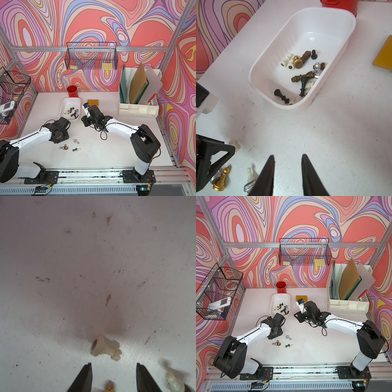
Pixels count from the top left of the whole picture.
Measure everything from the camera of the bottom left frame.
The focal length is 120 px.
Prompt: hmm, the white pawn at (174, 384)... left of my hand or right?
Response: right

Prompt: How big is the sideways gap from the hand to the white rook at (104, 348), and which way (centimeters)? Digits only. Count right as positive.
Response: -0.8

Prompt: how far up or down should you move the gripper, in its own frame, to line up on the white pawn at (174, 384) (centimeters)? Digits only. Use signs: + is up.
Response: -3.8

Prompt: Along the gripper's forward direction, how far do the fingertips have left to the white rook at (104, 348) (centimeters)? Digits only.
Response: 2.1

